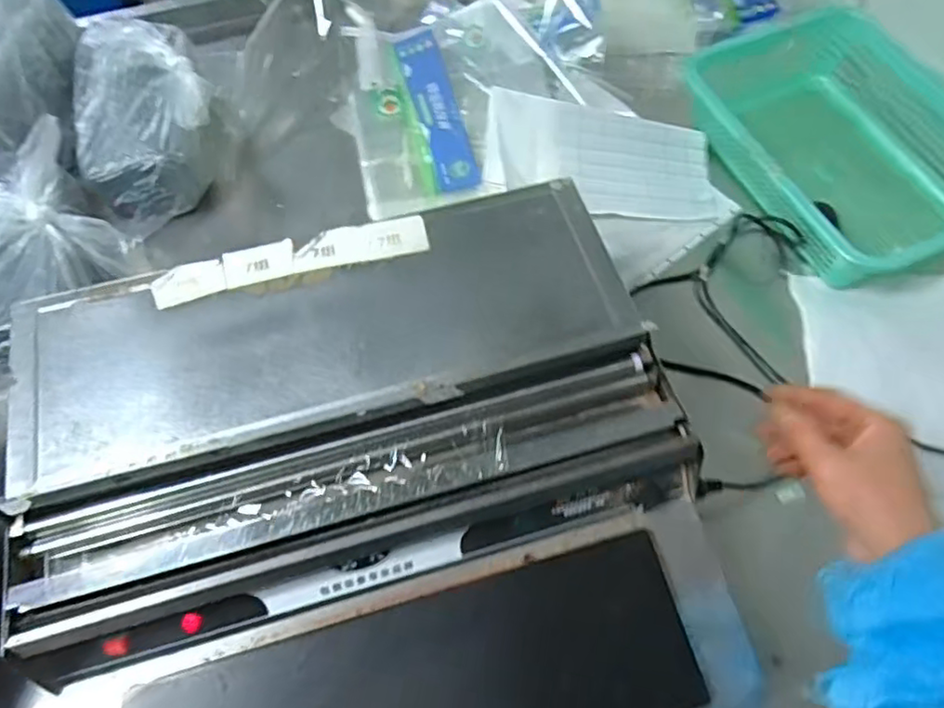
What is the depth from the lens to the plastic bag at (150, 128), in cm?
76.4
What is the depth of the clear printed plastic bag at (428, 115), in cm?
82.1
